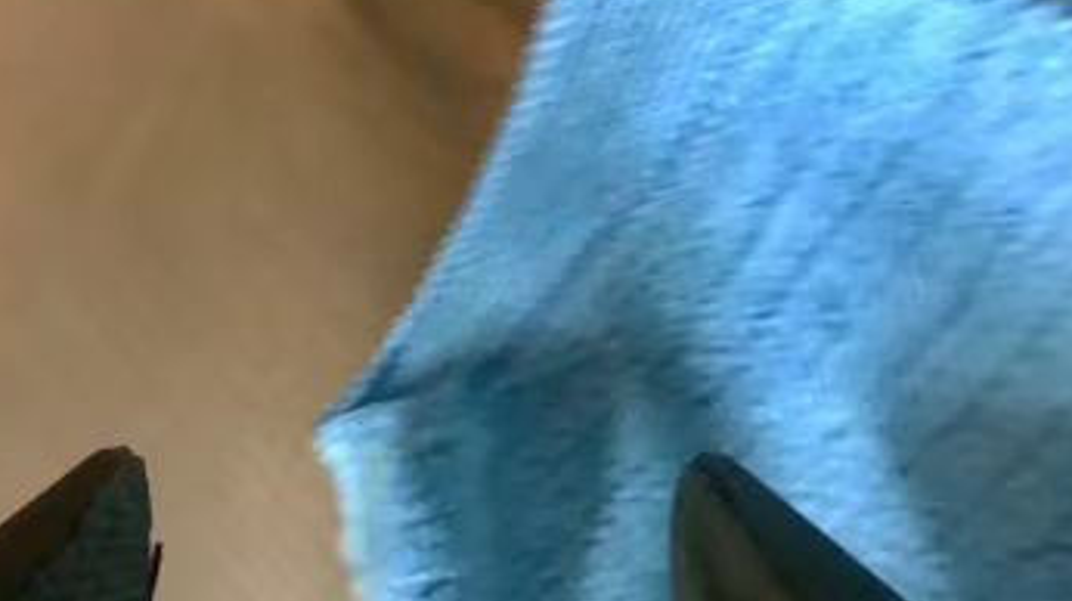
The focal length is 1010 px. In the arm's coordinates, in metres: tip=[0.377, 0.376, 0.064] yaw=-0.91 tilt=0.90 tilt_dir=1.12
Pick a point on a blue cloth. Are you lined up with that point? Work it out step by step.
Blue cloth: at (931, 227)
Going straight down, the gripper lands at: (621, 530)
Gap right in the picture ≈ 0.048 m
Gap up in the picture ≈ 0.040 m
Picture right, in the arm's axes = (cos(yaw), sin(yaw)) = (cos(-0.91), sin(-0.91)) = (0.614, -0.790)
Picture up, in the arm's axes = (-sin(yaw), cos(yaw)) = (0.790, 0.614)
Move = gap right × picture right + gap up × picture up = 0.048 × (0.614, -0.790) + 0.040 × (0.790, 0.614) = (0.061, -0.013) m
New position = tip + move = (0.377, 0.376) + (0.061, -0.013) = (0.438, 0.363) m
Distance to move = √(0.061² + (-0.013)²) = 0.062 m
Lined up (within 0.02 m)? 0.062 ≥ 0.02, so no
